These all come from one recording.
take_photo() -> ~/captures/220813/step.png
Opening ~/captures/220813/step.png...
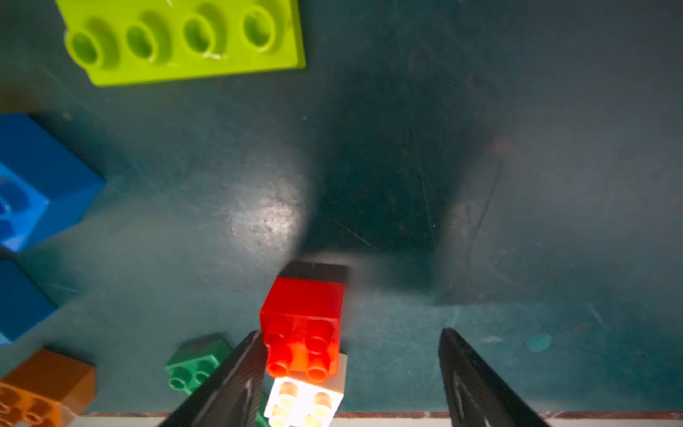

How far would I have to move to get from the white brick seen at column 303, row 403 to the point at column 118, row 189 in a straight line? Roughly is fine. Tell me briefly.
Best guess: 12 centimeters.
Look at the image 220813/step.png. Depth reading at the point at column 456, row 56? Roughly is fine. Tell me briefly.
The point at column 456, row 56 sits about 7 centimeters away.
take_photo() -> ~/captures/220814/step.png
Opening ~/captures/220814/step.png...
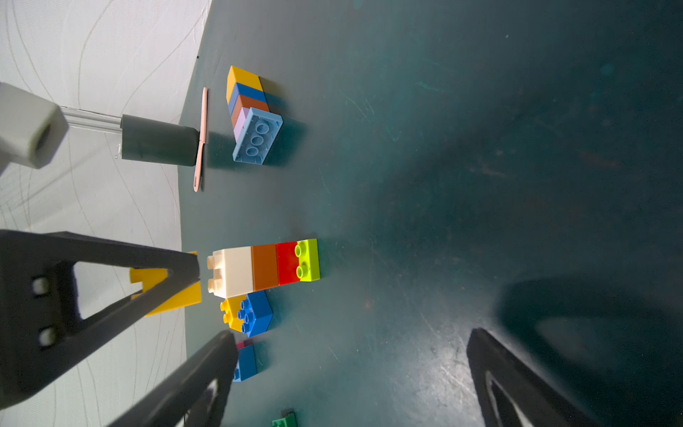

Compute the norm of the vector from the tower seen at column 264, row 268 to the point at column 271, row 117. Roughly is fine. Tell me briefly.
Straight line: 14 centimeters.
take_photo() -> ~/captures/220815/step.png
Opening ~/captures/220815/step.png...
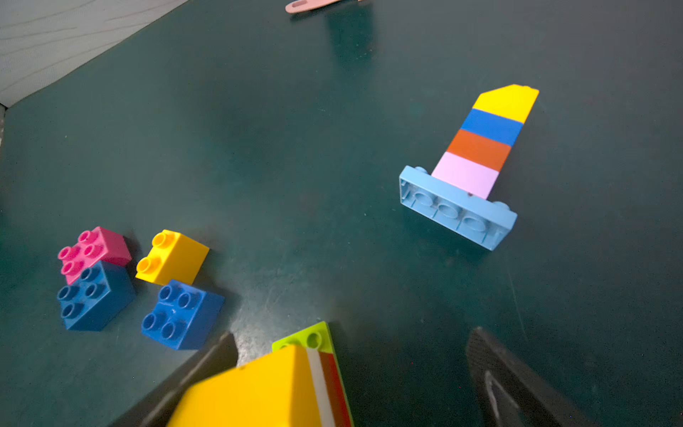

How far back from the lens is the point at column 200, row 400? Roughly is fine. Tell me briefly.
Its depth is about 6 centimeters.
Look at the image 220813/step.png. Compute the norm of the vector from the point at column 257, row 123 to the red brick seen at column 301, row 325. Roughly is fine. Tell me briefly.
Roughly 7 centimeters.
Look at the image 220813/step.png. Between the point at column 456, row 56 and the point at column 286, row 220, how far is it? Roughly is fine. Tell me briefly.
That's roughly 8 centimeters.
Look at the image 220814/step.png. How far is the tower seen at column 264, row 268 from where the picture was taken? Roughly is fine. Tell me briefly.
The depth is 19 centimeters.
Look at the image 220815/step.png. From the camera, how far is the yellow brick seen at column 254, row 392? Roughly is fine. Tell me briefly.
Roughly 5 centimeters from the viewpoint.
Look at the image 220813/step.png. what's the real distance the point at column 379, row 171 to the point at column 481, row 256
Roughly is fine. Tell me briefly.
Around 5 centimeters.
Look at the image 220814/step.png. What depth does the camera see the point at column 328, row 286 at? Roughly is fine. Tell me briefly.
Its depth is about 19 centimeters.
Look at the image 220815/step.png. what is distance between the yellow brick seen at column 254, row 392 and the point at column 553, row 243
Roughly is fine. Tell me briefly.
~17 centimeters
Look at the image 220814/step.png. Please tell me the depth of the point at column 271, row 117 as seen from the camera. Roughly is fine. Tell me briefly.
The point at column 271, row 117 sits about 24 centimeters away.
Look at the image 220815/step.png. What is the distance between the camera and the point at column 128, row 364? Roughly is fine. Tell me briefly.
Depth: 16 centimeters.
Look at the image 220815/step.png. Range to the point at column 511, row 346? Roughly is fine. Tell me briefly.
The point at column 511, row 346 sits about 13 centimeters away.
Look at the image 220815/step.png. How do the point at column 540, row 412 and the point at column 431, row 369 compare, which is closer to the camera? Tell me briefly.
Should be the point at column 540, row 412.
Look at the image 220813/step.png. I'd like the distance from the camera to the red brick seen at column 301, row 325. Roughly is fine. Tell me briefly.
Approximately 9 centimeters.
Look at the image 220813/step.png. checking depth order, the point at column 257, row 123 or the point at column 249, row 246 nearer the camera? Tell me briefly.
Should be the point at column 257, row 123.
